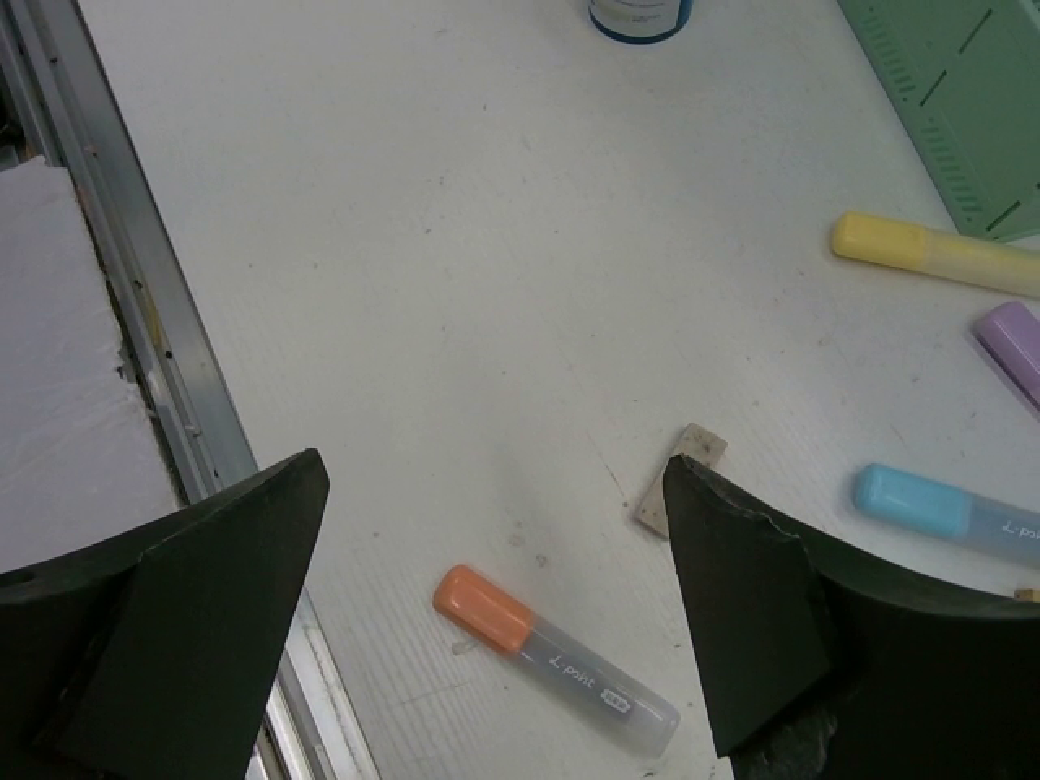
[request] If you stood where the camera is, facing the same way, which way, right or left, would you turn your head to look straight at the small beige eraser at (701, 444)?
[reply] right
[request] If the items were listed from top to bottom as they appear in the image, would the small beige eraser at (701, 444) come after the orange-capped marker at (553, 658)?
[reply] no
